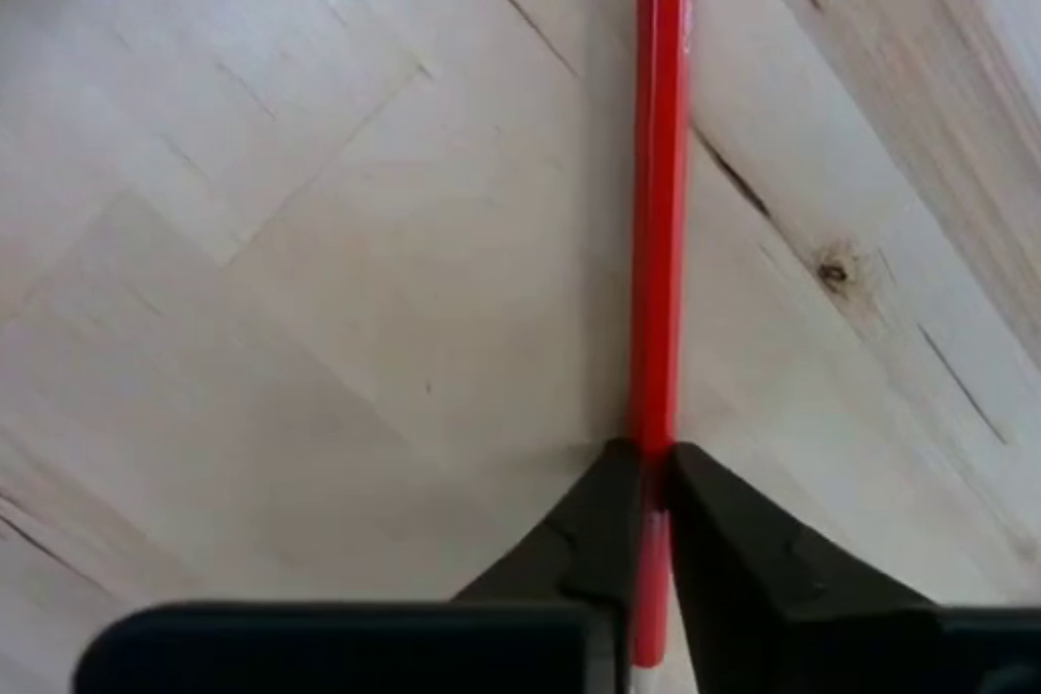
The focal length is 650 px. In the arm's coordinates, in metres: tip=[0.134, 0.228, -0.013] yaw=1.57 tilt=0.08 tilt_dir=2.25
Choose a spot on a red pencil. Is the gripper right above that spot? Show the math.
Red pencil: pixel (658, 237)
Spot straight below the gripper: (661, 467)
Offset right in the picture: about -0.002 m
Offset up in the picture: about 0.040 m
Picture right, in the arm's axes = (cos(yaw), sin(yaw)) = (cos(1.57), sin(1.57)) = (0.001, 1.000)
Picture up, in the arm's axes = (-sin(yaw), cos(yaw)) = (-1.000, 0.001)
Move = offset right * picture right + offset up * picture up = -0.002 * (0.001, 1.000) + 0.040 * (-1.000, 0.001) = (-0.040, -0.002) m
Goal = tip + move = (0.134, 0.228) + (-0.040, -0.002) = (0.094, 0.226) m
Length of the move = sqrt((-0.040)^2 + (-0.002)^2) = 0.040 m
Lined up (within 0.02 m)? 0.040 >= 0.02, so no
